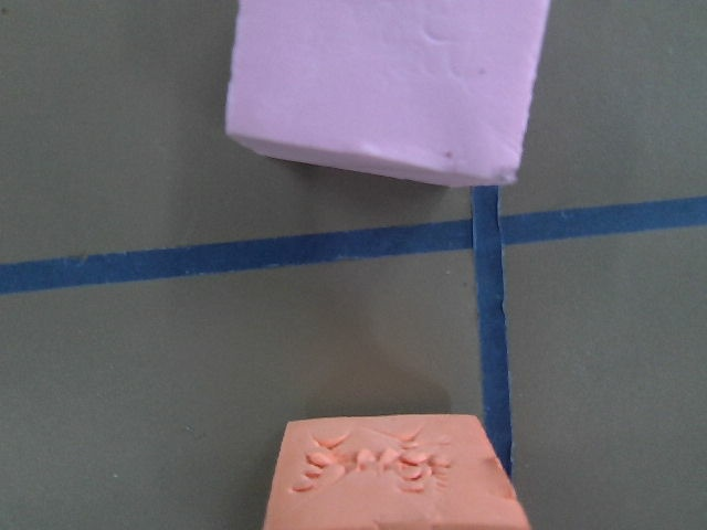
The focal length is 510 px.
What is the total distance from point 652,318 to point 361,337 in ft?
0.331

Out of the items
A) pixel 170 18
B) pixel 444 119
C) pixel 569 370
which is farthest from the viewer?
pixel 569 370

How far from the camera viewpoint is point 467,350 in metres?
0.176

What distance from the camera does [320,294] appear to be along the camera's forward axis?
17.0 centimetres

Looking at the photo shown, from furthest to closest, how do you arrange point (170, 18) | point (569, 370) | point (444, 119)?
point (569, 370) → point (170, 18) → point (444, 119)

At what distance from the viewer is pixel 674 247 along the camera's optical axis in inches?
6.87

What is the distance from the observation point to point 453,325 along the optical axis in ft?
0.571

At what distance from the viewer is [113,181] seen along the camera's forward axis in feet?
0.530

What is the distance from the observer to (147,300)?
0.548ft

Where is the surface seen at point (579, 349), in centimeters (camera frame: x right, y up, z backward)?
(7.8, -2.8, -17.8)

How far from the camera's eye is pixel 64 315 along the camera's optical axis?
0.166 metres

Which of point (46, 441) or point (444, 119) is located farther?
point (46, 441)

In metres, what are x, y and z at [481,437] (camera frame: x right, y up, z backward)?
(0.035, -0.046, -0.140)

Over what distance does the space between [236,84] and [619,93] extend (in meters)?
0.128

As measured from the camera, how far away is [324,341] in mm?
172

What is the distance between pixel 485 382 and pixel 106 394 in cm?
12.8

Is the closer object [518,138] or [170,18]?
[518,138]

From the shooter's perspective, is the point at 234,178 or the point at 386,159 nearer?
the point at 386,159

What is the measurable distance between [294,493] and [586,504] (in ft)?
0.401

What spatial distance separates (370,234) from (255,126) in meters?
0.071

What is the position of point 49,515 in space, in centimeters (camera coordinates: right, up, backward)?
(-10.5, -8.5, -17.6)

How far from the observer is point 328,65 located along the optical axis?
0.104 meters

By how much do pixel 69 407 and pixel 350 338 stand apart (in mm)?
97
